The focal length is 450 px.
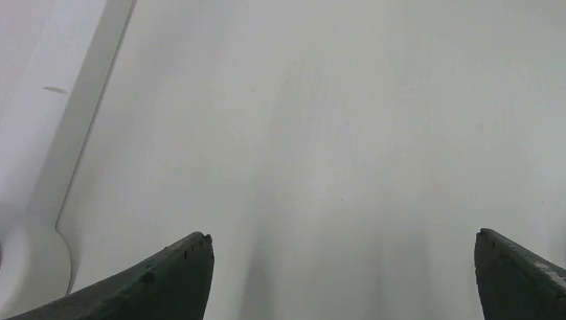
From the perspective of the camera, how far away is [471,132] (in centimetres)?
20.7

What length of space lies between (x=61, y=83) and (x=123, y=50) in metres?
0.04

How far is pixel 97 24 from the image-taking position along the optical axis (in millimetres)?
251

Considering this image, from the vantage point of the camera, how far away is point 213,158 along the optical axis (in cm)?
22.2

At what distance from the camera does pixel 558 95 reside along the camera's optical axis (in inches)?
8.22

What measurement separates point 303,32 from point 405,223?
0.12m

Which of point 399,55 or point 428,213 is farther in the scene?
point 399,55

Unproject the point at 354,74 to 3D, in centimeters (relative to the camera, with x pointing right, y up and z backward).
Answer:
(3.7, 4.4, -23.3)

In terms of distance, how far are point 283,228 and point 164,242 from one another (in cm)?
5.2

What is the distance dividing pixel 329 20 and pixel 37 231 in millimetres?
174

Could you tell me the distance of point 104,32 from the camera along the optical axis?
255 mm

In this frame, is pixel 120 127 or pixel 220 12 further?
pixel 220 12

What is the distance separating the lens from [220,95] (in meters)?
0.24

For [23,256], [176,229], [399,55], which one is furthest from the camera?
[399,55]

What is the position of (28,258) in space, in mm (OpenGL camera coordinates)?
(-97, -39, -188)

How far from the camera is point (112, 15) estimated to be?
0.26 metres

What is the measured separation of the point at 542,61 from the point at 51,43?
0.822 ft

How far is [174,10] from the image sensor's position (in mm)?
274

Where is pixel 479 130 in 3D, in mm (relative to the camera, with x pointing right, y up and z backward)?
(94, 15, -207)

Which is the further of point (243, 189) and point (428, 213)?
point (243, 189)

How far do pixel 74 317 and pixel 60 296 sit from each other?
12.6 cm

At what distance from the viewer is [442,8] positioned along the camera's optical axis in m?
0.25

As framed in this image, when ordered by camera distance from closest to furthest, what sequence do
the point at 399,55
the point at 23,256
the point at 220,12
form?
the point at 23,256 → the point at 399,55 → the point at 220,12
